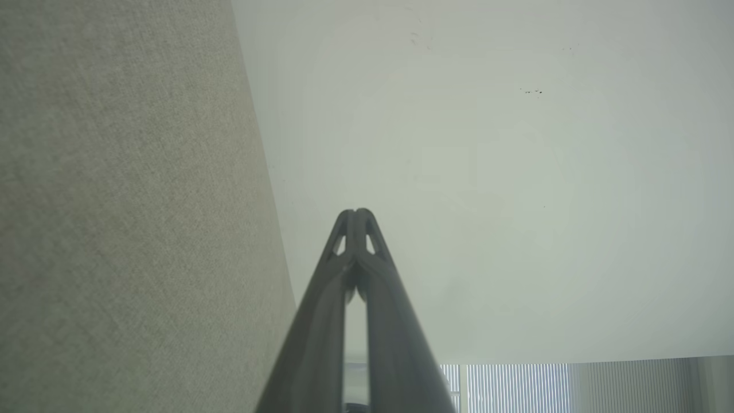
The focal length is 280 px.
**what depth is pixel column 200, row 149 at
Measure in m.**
Around 0.235 m.

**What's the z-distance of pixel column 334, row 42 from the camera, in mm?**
Approximately 517 mm.

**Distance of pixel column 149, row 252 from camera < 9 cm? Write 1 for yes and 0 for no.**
0

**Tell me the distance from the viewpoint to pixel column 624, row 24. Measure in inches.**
Looks like 19.6 in.

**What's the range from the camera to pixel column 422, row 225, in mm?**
Maybe 773 mm.

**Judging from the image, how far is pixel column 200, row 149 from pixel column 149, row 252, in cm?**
Best guess: 9.4 cm.

